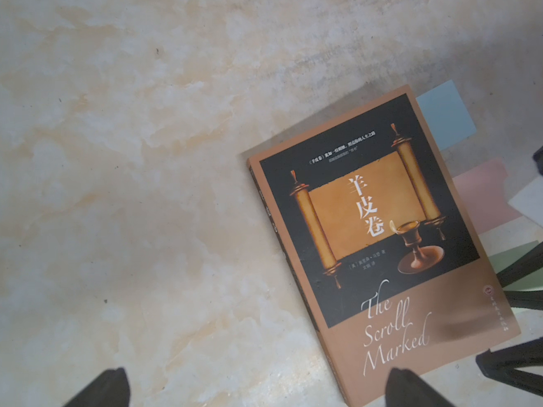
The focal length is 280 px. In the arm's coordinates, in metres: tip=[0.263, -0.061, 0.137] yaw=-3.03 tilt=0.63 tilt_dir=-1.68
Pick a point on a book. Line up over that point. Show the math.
Book: pixel (391, 266)
Spot straight below the gripper: (219, 307)
Offset right in the image ≈ 0.125 m
Offset up in the image ≈ 0.029 m
Image right, in the arm's axes = (cos(yaw), sin(yaw)) = (cos(-3.03), sin(-3.03)) = (-0.994, -0.111)
Image up, in the arm's axes = (-sin(yaw), cos(yaw)) = (0.111, -0.994)
Move = offset right × image right + offset up × image up = 0.125 × (-0.994, -0.111) + 0.029 × (0.111, -0.994) = (-0.121, -0.043) m
Goal = tip + move = (0.263, -0.061) + (-0.121, -0.043) = (0.142, -0.104) m
Length of the move = √((-0.121)² + (-0.043)²) = 0.128 m
Lined up before moving (within 0.02 m)? 0.128 ≥ 0.02, so no
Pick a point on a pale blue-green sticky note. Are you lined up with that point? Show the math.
Pale blue-green sticky note: pixel (446, 114)
Spot straight below the gripper: (219, 307)
Offset right in the image ≈ 0.213 m
Offset up in the image ≈ 0.162 m
Image right, in the arm's axes = (cos(yaw), sin(yaw)) = (cos(-3.03), sin(-3.03)) = (-0.994, -0.111)
Image up, in the arm's axes = (-sin(yaw), cos(yaw)) = (0.111, -0.994)
Move = offset right × image right + offset up × image up = 0.213 × (-0.994, -0.111) + 0.162 × (0.111, -0.994) = (-0.194, -0.185) m
Goal = tip + move = (0.263, -0.061) + (-0.194, -0.185) = (0.069, -0.246) m
Length of the move = √((-0.194)² + (-0.185)²) = 0.268 m
Lined up (within 0.02 m)? 0.268 ≥ 0.02, so no
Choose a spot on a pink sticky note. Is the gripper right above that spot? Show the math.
Pink sticky note: pixel (479, 184)
Spot straight below the gripper: (219, 307)
Offset right in the image ≈ 0.246 m
Offset up in the image ≈ 0.100 m
Image right, in the arm's axes = (cos(yaw), sin(yaw)) = (cos(-3.03), sin(-3.03)) = (-0.994, -0.111)
Image up, in the arm's axes = (-sin(yaw), cos(yaw)) = (0.111, -0.994)
Move = offset right × image right + offset up × image up = 0.246 × (-0.994, -0.111) + 0.100 × (0.111, -0.994) = (-0.233, -0.127) m
Goal = tip + move = (0.263, -0.061) + (-0.233, -0.127) = (0.030, -0.188) m
Length of the move = √((-0.233)² + (-0.127)²) = 0.265 m
Lined up (within 0.02 m)? 0.265 ≥ 0.02, so no
